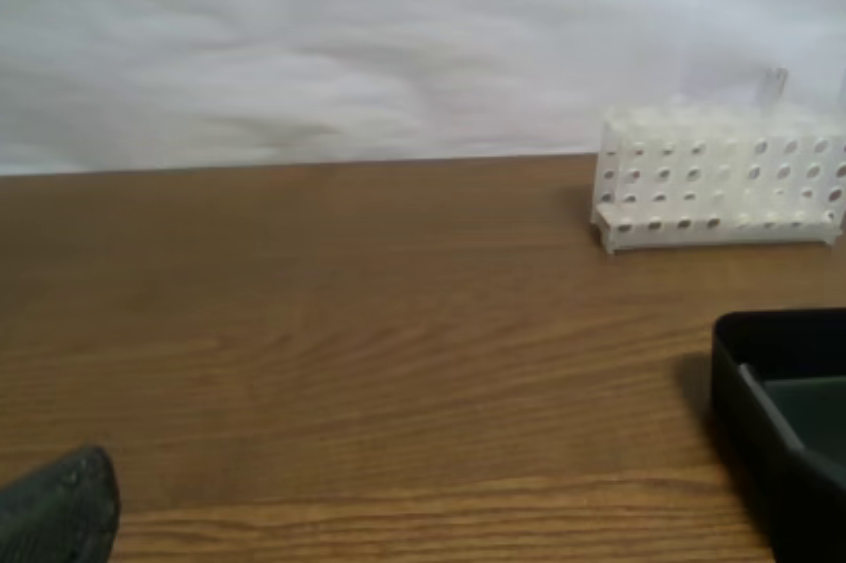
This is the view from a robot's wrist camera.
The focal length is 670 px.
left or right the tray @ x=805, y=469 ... right
